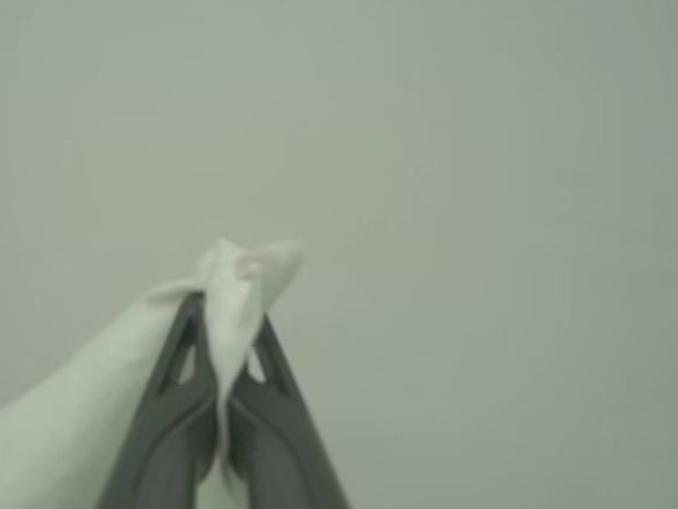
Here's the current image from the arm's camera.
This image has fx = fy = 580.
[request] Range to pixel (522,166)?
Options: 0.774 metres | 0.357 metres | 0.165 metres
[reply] 0.357 metres
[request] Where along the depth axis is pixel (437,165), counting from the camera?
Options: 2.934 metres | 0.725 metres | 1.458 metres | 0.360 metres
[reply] 0.360 metres
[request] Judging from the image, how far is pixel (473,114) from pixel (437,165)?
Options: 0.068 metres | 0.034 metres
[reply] 0.034 metres
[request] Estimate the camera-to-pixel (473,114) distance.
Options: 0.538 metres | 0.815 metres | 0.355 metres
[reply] 0.355 metres
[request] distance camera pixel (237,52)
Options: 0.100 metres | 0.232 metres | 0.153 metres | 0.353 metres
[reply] 0.353 metres
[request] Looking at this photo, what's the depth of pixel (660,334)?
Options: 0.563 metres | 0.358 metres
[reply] 0.358 metres
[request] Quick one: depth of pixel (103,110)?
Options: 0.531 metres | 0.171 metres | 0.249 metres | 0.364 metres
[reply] 0.364 metres
